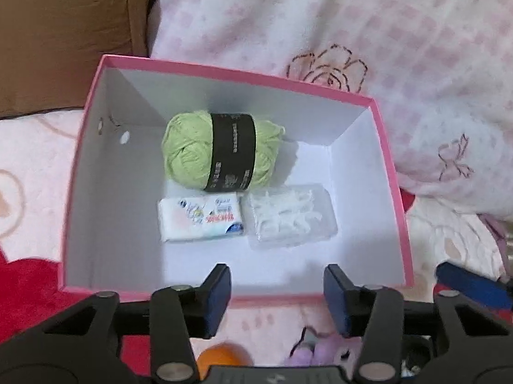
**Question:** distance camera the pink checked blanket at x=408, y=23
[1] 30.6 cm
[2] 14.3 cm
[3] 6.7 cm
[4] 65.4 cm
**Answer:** 1

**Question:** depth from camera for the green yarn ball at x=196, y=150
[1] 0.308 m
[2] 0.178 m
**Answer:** 1

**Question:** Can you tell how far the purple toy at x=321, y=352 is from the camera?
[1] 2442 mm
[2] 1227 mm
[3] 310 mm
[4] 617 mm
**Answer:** 3

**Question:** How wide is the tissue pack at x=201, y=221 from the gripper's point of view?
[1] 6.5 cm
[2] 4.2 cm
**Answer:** 2

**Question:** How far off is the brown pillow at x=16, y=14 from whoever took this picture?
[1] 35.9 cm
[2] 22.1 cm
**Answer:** 2

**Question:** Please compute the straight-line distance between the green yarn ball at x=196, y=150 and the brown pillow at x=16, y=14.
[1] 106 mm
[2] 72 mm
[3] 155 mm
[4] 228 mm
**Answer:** 4

